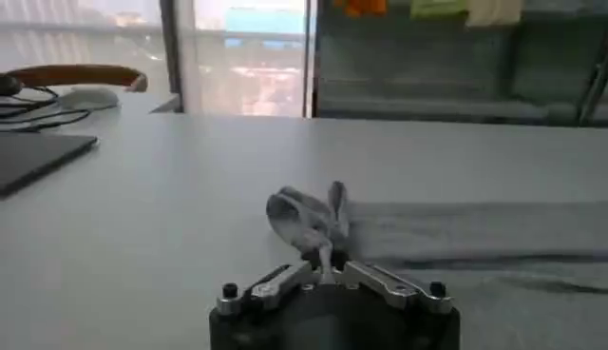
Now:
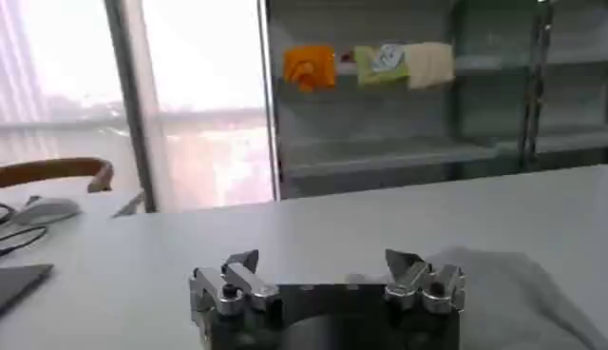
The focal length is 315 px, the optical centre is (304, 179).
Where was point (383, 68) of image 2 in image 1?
[441, 0]
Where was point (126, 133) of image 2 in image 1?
[162, 46]
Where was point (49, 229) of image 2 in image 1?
[92, 113]
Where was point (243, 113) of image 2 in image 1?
[282, 39]
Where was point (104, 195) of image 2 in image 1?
[142, 94]
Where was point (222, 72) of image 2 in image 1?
out of view
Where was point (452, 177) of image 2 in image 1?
hidden
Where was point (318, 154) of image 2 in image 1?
[354, 90]
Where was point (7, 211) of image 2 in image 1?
[51, 95]
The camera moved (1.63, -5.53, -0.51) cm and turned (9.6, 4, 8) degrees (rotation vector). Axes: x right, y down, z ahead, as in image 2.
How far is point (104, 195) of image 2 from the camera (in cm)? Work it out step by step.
Same point in image 1: (142, 94)
Lens distortion: small
With the camera's turn undone = (142, 94) rotated by (-9.6, -4, -8) degrees = (111, 171)
Shift in y = 171 − 195 = -24 px
Pixels from centre = 171 − 179 = -8 px
Depth = (focal length × move down − pixels from centre × move ahead) ÷ shift = (315 × (-5.53) − (-8) × (-0.51)) ÷ (-24) = (-1741.95 − 4.08) ÷ (-24) = -1746.03 ÷ (-24) = 72.8 cm
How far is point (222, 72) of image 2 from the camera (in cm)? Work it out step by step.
Same point in image 1: out of view, so can't triangulate
Depth ≈ 159.8 cm
